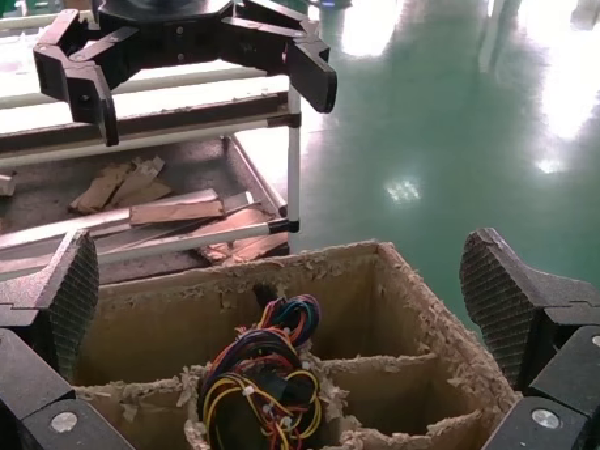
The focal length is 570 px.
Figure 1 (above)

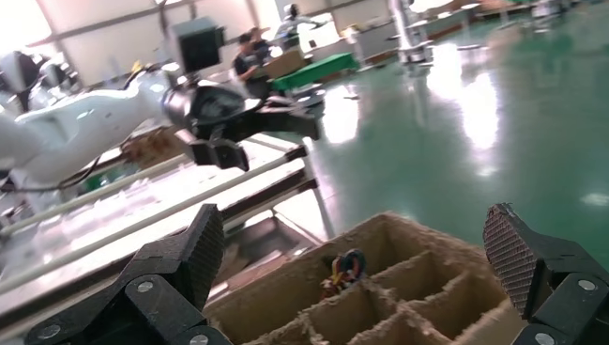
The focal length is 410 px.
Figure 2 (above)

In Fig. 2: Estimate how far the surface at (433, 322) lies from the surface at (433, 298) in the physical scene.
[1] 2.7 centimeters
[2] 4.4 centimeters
[1] 2.7 centimeters
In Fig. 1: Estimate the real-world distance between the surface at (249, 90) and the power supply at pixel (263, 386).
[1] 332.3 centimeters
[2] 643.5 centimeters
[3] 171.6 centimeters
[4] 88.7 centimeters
[4] 88.7 centimeters
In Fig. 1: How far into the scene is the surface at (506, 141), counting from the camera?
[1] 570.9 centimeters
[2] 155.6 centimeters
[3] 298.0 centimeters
[3] 298.0 centimeters
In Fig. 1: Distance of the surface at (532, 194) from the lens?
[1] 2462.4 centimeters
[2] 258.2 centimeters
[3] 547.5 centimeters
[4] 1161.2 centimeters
[2] 258.2 centimeters
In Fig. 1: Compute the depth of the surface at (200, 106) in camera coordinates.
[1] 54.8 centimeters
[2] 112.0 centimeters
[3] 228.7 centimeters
[2] 112.0 centimeters
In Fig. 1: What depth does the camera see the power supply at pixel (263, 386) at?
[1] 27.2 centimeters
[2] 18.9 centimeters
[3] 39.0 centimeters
[3] 39.0 centimeters
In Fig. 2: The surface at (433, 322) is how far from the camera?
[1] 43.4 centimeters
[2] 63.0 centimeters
[1] 43.4 centimeters
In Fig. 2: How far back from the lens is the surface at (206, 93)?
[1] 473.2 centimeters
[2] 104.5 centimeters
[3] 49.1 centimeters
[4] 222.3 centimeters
[3] 49.1 centimeters
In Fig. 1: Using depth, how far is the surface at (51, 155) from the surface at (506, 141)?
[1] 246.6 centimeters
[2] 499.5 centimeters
[1] 246.6 centimeters
